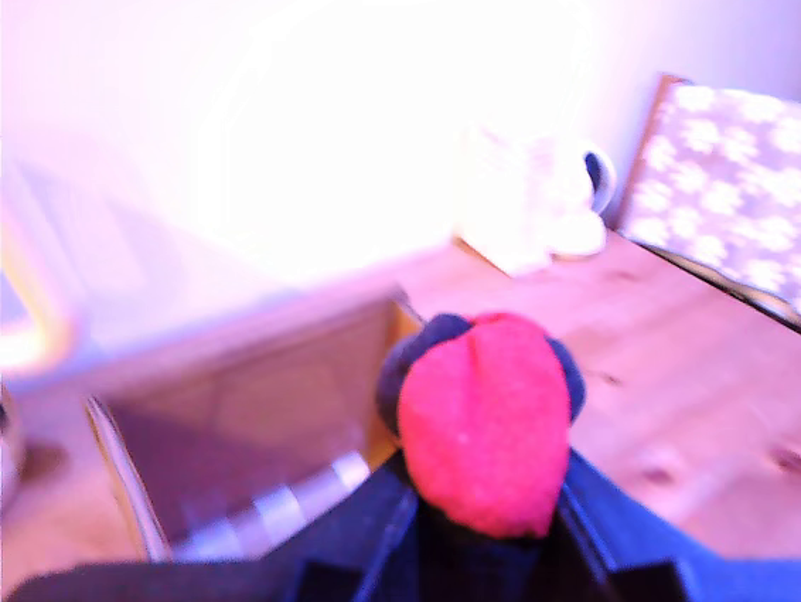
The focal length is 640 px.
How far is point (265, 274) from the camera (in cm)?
54.9
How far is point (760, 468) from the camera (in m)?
0.49
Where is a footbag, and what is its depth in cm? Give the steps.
Pixel: (483, 418)
Edges: (398, 425), (571, 425)
Apparent size = 571 - 398 = 173 px
True size ≈ 2.5 cm
Depth = focal length * true size / apparent size = 640 * 2.5 / 173 = 9.2 cm
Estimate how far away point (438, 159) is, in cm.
59.5
